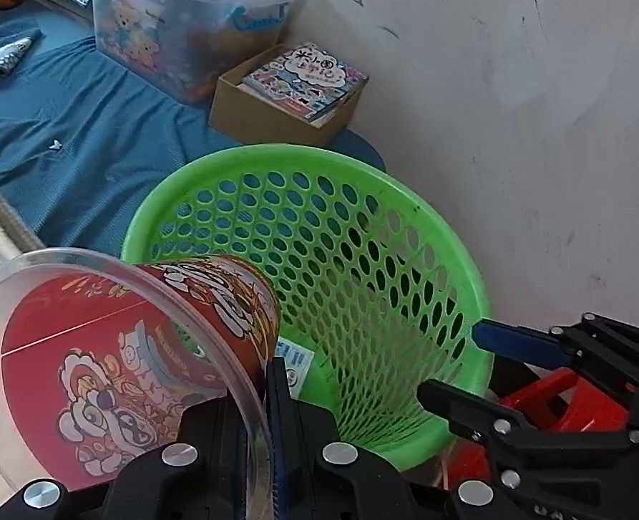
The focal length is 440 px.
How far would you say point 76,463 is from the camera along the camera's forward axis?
0.406 ft

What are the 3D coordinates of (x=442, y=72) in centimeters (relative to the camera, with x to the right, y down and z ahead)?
(25.2, -36.2, 79.0)

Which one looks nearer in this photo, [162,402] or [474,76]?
[162,402]

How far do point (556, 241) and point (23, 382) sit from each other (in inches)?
36.64

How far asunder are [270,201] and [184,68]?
1.740 ft

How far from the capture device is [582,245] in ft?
2.612

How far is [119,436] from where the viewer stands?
0.131m

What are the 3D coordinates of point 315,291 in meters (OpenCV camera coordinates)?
(-0.004, 0.034, 0.478)

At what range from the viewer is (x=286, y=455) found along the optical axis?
8.5 centimetres

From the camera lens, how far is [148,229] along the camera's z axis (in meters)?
0.270

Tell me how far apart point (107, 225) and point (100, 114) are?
277mm

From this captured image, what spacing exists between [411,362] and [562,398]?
0.722 meters

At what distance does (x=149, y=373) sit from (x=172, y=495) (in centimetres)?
7.7

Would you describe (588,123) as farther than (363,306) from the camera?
Yes

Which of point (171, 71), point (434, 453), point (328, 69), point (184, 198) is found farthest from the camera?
point (328, 69)

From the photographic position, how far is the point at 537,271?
886mm

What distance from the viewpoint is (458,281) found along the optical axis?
13.87 inches

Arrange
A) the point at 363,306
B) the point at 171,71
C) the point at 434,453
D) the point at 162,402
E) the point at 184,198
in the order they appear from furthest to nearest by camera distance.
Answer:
the point at 171,71
the point at 363,306
the point at 184,198
the point at 434,453
the point at 162,402

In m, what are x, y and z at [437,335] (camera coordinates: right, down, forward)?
(0.101, 0.063, 0.361)

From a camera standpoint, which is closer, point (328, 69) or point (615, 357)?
point (615, 357)

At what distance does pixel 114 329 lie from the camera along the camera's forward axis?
13.2cm

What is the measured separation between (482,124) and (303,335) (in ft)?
1.865

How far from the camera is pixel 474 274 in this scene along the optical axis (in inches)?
13.64
